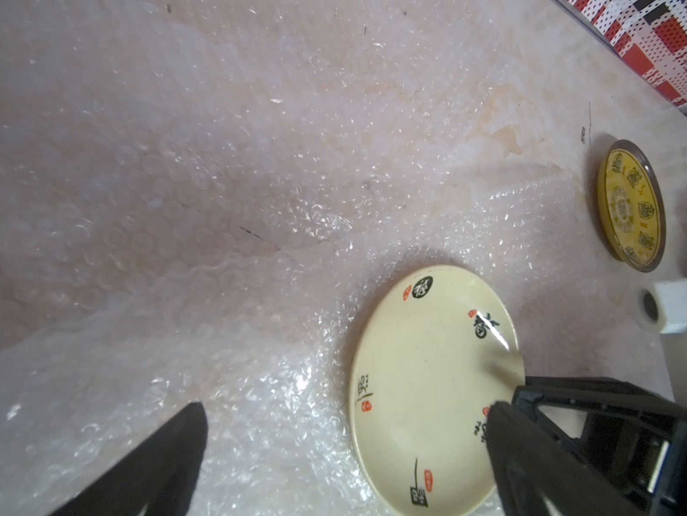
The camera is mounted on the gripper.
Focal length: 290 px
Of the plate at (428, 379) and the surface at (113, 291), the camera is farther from the plate at (428, 379).
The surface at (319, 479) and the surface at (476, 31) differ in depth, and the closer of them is the surface at (319, 479).
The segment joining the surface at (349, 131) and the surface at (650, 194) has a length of 43.1 cm.
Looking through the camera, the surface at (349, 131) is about 19.8 cm away.
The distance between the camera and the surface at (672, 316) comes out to 19.2 cm.
